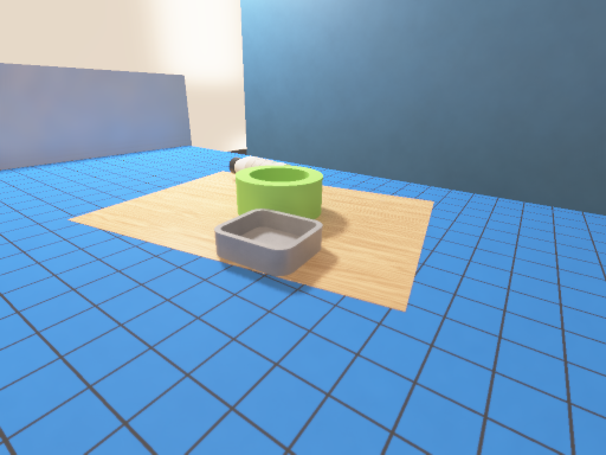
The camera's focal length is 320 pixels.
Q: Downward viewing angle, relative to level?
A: Around 23°
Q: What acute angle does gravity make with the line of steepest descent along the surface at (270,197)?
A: Around 0°
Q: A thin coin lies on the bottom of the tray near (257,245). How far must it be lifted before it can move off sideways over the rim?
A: Around 19 mm
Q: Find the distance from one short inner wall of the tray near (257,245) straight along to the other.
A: Around 74 mm
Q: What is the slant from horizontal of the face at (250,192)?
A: Around 90°
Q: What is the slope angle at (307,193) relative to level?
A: Around 90°
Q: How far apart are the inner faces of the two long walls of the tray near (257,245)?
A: Around 66 mm
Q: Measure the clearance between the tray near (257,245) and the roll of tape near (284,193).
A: Around 12 mm
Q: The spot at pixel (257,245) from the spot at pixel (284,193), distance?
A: Around 106 mm
